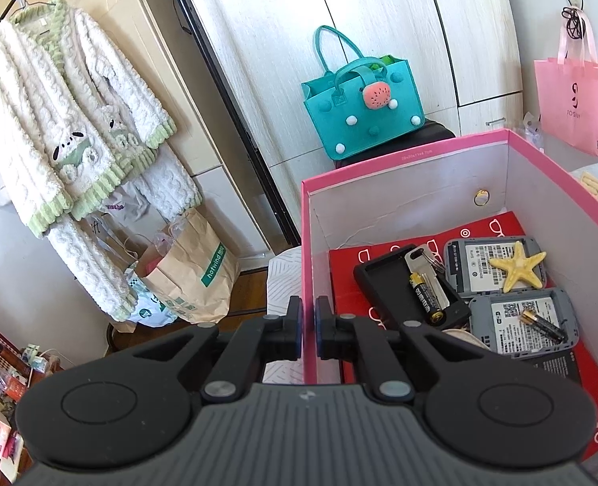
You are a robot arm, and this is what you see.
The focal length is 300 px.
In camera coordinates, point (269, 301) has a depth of 311 mm.
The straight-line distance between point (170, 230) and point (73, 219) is 379 mm.
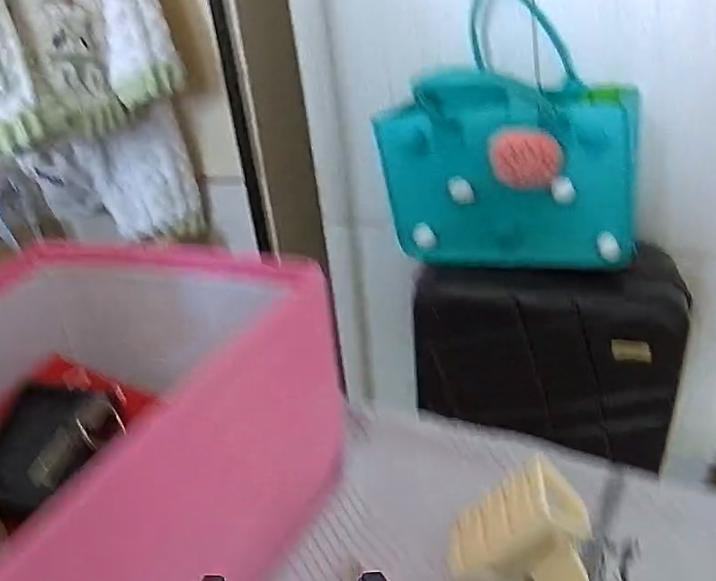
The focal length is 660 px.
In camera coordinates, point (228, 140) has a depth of 1235 mm.
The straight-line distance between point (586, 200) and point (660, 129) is 211 mm.
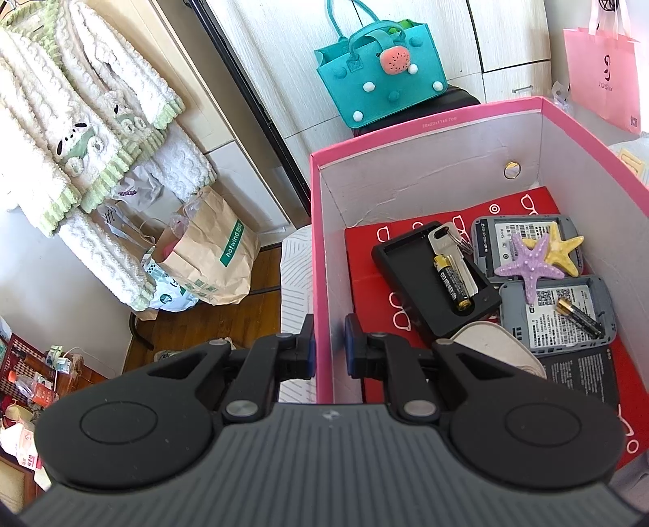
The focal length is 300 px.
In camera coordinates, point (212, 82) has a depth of 868 mm.
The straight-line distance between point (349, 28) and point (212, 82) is 493 mm.
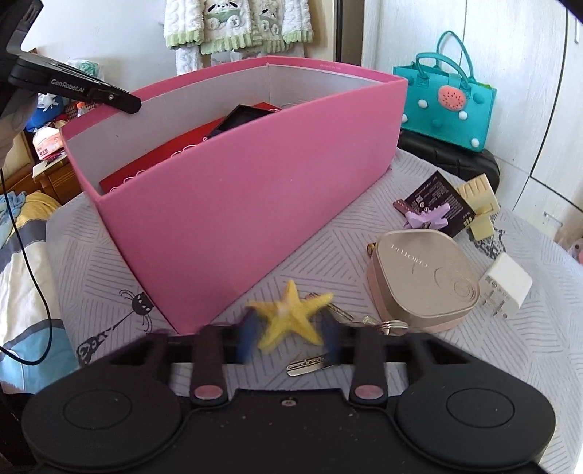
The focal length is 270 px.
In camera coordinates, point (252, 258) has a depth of 166 mm.
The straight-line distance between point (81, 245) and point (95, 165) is 82 mm.
